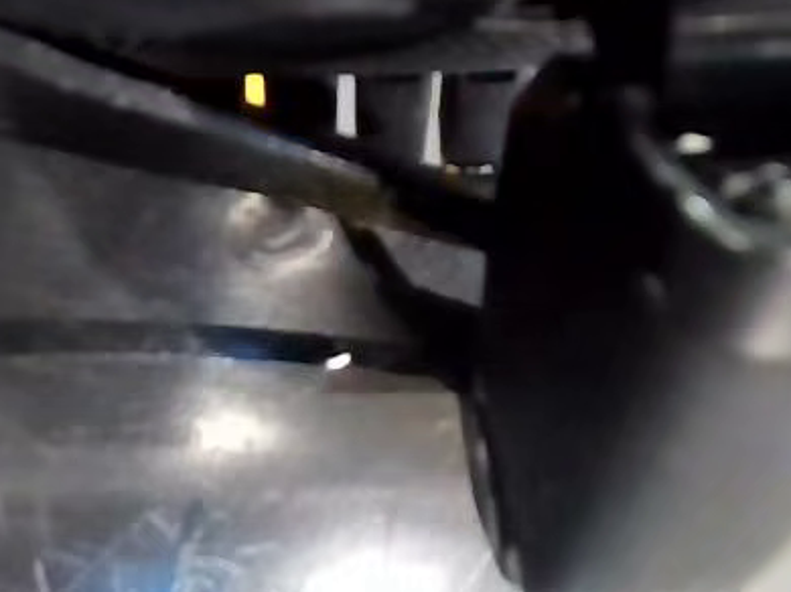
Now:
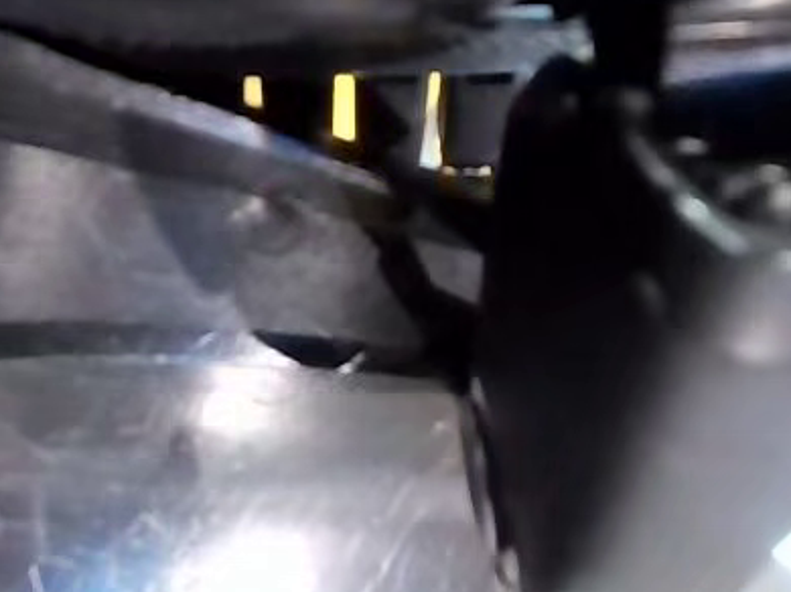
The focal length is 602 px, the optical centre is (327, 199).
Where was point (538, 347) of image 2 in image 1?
on the gripper
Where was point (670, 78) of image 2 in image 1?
moved
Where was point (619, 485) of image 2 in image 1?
on the gripper
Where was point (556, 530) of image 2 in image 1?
on the gripper
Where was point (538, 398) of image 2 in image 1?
on the gripper
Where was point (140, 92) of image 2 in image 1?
moved
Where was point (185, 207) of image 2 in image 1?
moved
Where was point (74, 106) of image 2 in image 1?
moved
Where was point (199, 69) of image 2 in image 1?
on the gripper
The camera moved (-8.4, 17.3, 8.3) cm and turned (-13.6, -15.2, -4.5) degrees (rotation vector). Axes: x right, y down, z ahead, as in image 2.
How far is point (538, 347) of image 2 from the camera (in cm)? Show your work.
Match in image 1: it moves with the camera, so can't triangulate
Depth ≈ 6.2 cm
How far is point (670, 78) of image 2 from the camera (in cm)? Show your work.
Match in image 1: it moved, so can't triangulate
Depth ≈ 5.1 cm
